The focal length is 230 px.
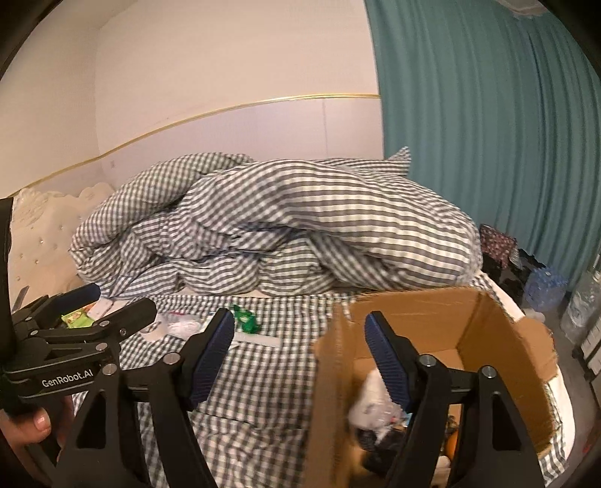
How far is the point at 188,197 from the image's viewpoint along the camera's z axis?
23.38 inches

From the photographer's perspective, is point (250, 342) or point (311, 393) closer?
point (311, 393)

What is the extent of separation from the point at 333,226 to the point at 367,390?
26.4cm

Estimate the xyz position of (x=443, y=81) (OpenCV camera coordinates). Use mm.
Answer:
(920, -1098, 973)

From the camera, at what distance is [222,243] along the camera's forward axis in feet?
1.832

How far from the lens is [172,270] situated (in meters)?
0.614

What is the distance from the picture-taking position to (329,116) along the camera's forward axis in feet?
3.753

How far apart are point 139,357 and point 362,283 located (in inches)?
21.04

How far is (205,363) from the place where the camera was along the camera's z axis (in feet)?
0.277

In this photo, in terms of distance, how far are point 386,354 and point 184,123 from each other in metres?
1.575

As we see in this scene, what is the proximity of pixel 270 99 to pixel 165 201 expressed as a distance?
0.914 metres

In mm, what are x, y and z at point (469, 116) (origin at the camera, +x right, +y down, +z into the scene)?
(1160, -934, 1070)

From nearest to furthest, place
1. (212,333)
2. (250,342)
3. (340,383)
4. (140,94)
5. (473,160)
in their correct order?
(212,333), (340,383), (250,342), (140,94), (473,160)

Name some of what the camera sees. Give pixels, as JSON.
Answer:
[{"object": "box", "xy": [500, 330]}]

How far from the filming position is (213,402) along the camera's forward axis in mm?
329

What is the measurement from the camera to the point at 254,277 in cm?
59.7

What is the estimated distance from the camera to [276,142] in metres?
1.236

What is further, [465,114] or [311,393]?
[465,114]
